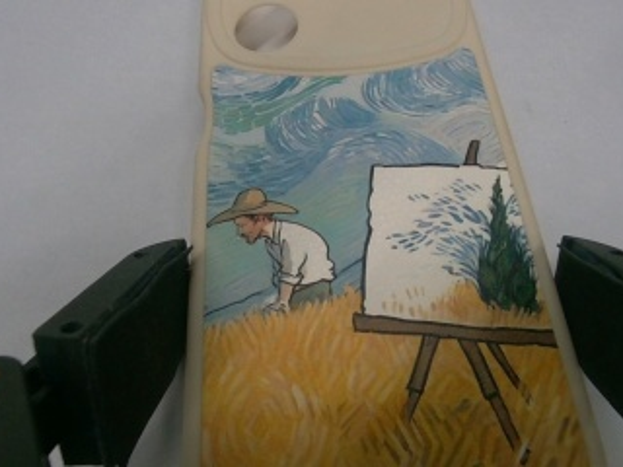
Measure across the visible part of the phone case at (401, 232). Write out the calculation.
Physical size: about 7.2 cm
Endpoints: (192, 231), (537, 233)
Size in pixels = sqrt((537 - 192)^2 + (233 - 231)^2) = 345 px
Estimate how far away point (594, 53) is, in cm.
13.2
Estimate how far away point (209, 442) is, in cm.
7.2
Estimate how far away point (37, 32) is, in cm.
13.9
